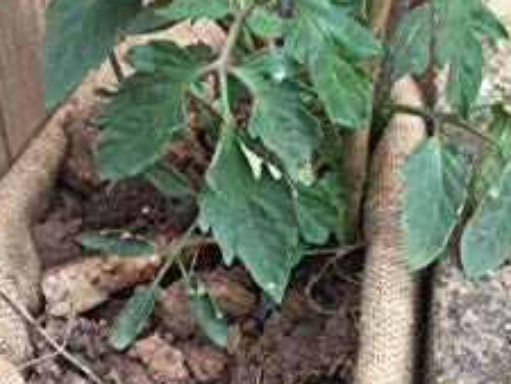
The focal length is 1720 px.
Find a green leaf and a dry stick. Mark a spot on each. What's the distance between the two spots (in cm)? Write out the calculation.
Green leaf: at (250, 216), depth ≈ 96.7 cm
Dry stick: at (42, 330), depth ≈ 110.7 cm
Offset in the image plane ≈ 15.0 cm
Depth offset = 110.7 − 96.7 = 14.0 cm
Total distance = √(offset in the image plane² + depth offset²) = √(15.0² + 14.0²) = 20.5 cm
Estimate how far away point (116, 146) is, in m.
0.965
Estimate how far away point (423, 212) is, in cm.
100.9
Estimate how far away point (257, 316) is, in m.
1.131
